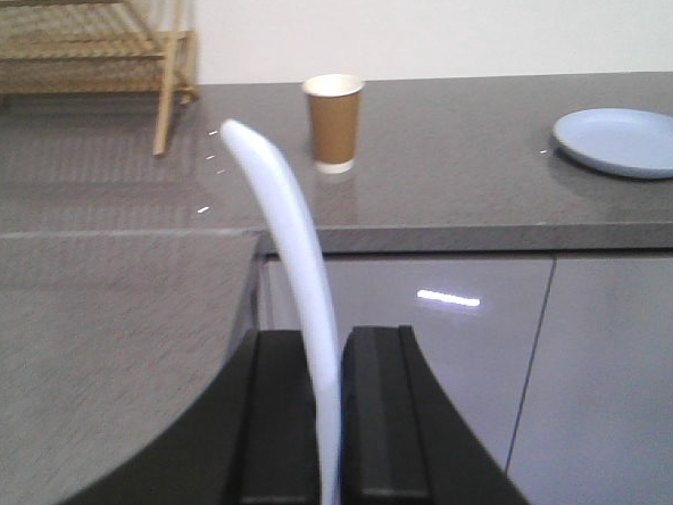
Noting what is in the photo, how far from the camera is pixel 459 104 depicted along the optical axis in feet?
3.639

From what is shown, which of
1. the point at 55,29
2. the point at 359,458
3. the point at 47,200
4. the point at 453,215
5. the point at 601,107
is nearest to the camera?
the point at 359,458

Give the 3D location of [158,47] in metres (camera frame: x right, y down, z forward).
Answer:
(-0.314, -0.362, 0.971)

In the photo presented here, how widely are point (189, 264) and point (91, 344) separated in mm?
156

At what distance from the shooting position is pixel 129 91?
120.9cm

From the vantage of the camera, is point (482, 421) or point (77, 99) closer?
point (482, 421)

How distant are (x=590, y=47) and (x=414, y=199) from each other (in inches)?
27.18

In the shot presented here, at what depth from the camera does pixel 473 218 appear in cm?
76.2

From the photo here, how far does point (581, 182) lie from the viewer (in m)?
0.831

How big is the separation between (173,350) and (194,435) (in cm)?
54.9

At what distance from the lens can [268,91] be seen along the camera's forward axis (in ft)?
4.012

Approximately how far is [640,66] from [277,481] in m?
1.395

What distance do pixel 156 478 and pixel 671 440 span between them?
1145mm

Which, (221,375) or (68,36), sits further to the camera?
(68,36)

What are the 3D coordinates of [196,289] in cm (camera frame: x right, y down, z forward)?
(-17.1, 4.5, 68.1)

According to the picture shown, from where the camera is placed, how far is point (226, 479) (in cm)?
7.1

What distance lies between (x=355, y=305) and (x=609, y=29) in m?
0.850

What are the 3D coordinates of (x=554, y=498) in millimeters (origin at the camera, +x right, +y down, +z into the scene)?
(411, 465, 1101)

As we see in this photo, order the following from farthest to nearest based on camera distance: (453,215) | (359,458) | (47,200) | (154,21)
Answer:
(154,21)
(47,200)
(453,215)
(359,458)

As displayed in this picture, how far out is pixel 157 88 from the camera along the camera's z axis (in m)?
1.135

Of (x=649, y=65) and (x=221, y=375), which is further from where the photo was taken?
(x=649, y=65)

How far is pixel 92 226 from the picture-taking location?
2.619 ft

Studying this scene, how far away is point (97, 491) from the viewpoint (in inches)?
2.66
